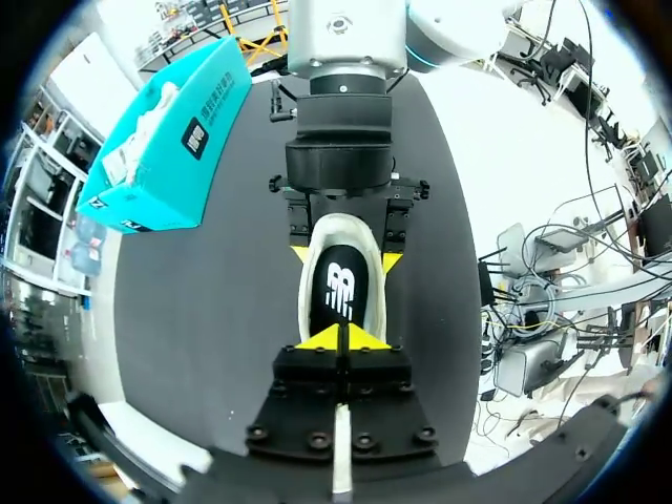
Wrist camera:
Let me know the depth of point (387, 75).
Approximately 5.4 in.

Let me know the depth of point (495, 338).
Approximately 30.3 in.

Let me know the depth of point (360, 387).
Approximately 2.8 in.

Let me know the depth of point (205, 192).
Approximately 12.2 in.

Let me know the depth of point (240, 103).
Approximately 14.8 in.

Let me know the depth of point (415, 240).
Approximately 11.0 in.

